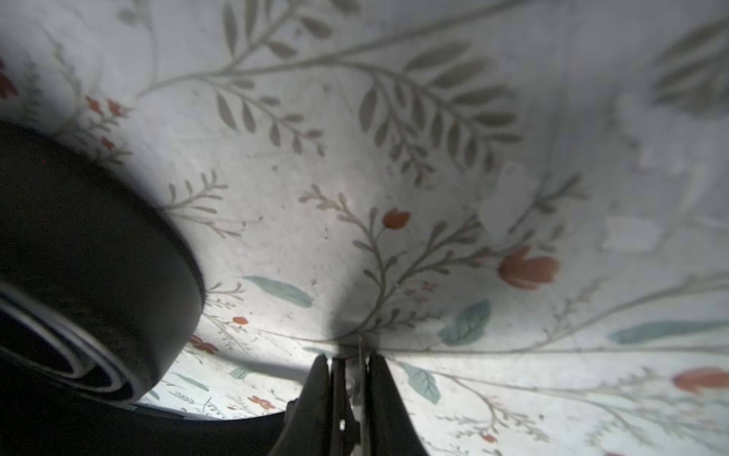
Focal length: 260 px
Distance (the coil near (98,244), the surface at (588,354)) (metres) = 0.141
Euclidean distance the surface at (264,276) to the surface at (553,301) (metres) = 0.085
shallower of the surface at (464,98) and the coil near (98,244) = surface at (464,98)
